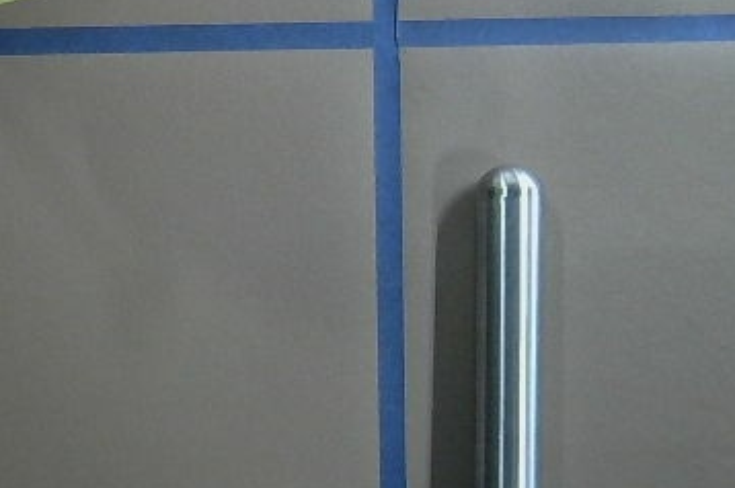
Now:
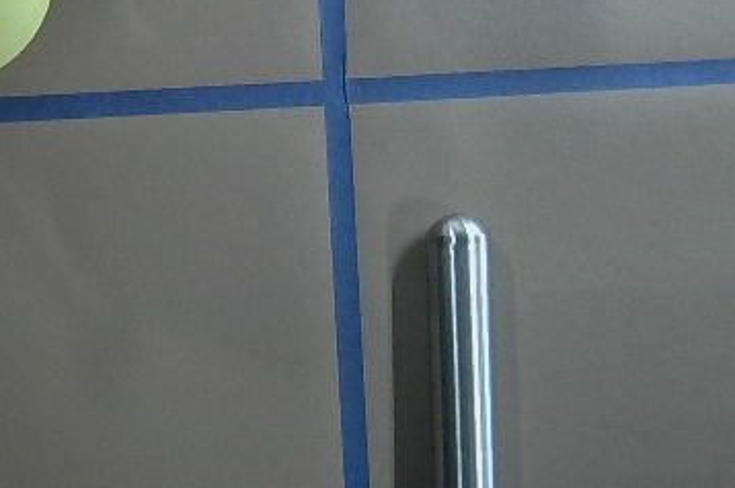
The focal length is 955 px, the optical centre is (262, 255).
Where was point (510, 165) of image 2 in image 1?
[564, 116]
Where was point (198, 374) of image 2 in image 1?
[232, 323]
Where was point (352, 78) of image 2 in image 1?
[403, 20]
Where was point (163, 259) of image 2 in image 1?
[200, 203]
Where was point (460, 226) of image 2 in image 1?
[513, 178]
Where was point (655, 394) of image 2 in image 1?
[705, 360]
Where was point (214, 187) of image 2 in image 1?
[256, 129]
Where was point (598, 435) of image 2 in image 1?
[644, 400]
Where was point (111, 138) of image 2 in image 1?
[150, 74]
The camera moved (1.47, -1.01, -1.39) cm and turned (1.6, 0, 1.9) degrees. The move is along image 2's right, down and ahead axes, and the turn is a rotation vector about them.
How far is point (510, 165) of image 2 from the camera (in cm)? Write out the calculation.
In image 1: (564, 116)
Lens distortion: small
With the camera's turn undone = (564, 116) rotated by (-1.6, 0, -1.9) degrees = (559, 133)
Disparity in x = 559 - 510 = 49 px
Pixels from centre = 559 - 262 = 297 px
Depth = (focal length * move right - pixels from centre * move ahead) / disparity = (955 * 1.47 - 297 * (-1.39)) / 49 = (1403.85 - (-412.83)) / 49 = 1816.68 / 49 = 37.1 cm
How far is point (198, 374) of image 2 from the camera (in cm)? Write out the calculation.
In image 1: (232, 323)
Lens distortion: small
With the camera's turn undone = (232, 323) rotated by (-1.6, 0, -1.9) degrees = (235, 351)
Disparity in x = 235 - 198 = 37 px
Pixels from centre = 235 - 262 = -27 px
Depth = (focal length * move right - pixels from centre * move ahead) / disparity = (955 * 1.47 - (-27) * (-1.39)) / 37 = (1403.85 - 37.53) / 37 = 1366.32 / 37 = 36.9 cm
